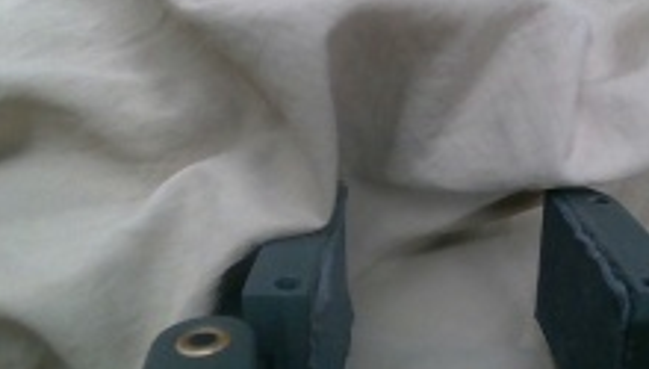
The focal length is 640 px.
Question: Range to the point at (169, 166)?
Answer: Around 102 millimetres.

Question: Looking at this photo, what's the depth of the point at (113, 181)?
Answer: Around 102 millimetres.

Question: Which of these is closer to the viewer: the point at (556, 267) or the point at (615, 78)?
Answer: The point at (556, 267).

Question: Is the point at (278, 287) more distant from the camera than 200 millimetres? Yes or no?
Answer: No.

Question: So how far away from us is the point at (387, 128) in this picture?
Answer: Around 97 millimetres.

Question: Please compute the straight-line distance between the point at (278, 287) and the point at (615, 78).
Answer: Around 75 millimetres.

